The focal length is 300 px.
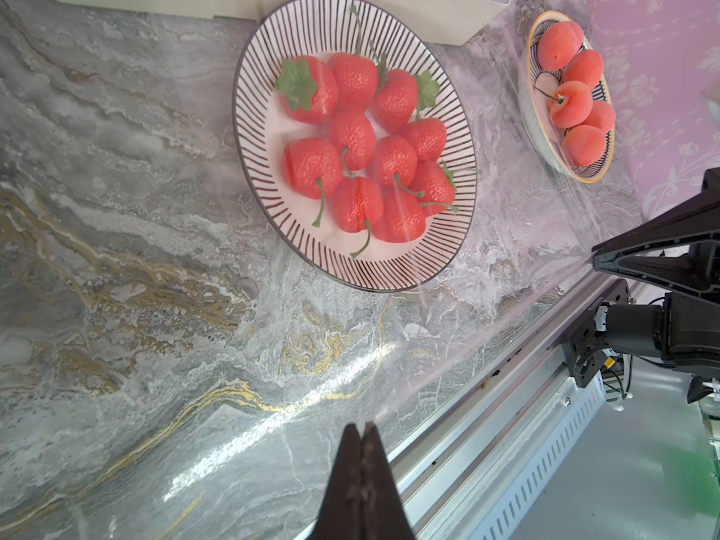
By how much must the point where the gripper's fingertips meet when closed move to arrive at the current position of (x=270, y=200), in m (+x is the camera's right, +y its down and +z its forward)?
(-0.055, -0.088, 0.087)

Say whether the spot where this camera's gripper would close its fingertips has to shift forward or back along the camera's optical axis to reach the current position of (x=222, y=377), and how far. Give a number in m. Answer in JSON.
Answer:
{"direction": "forward", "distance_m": 0.097}

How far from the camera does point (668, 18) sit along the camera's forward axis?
19.43 inches

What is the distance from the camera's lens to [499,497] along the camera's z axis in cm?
30.7

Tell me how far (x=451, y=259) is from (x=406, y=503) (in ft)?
0.63

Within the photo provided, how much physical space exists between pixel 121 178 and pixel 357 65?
0.17 meters

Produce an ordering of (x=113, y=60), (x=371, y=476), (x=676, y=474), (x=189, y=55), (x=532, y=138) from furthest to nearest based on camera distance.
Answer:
(x=676, y=474) > (x=532, y=138) > (x=189, y=55) > (x=113, y=60) > (x=371, y=476)

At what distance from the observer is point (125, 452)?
16.7 centimetres

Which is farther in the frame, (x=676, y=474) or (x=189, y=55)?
(x=676, y=474)

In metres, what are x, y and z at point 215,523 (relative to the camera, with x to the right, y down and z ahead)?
(-0.087, 0.144, 0.186)

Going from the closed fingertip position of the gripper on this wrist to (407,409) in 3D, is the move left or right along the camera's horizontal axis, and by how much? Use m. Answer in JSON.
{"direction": "right", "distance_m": 0.040}

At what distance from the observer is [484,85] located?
1.149 feet

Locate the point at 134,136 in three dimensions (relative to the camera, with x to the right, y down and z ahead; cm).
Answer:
(-13.4, -7.4, 17.9)

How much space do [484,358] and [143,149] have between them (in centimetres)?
32.9

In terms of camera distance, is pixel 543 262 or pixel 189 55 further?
pixel 543 262

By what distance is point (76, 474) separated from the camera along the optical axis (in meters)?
0.16

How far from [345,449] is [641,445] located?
2.057ft

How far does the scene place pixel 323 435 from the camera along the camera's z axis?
8.79 inches

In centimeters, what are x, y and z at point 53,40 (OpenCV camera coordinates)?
(-16.8, -11.8, 16.4)

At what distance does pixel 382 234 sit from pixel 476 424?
0.21 m

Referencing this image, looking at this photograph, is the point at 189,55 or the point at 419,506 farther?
the point at 419,506

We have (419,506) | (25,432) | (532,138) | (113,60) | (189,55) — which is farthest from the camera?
(532,138)

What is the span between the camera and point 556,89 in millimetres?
385

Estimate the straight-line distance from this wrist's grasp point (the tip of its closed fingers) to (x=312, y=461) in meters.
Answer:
0.15

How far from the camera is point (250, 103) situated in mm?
185

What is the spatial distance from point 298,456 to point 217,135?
213mm

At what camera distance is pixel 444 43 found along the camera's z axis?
0.32m
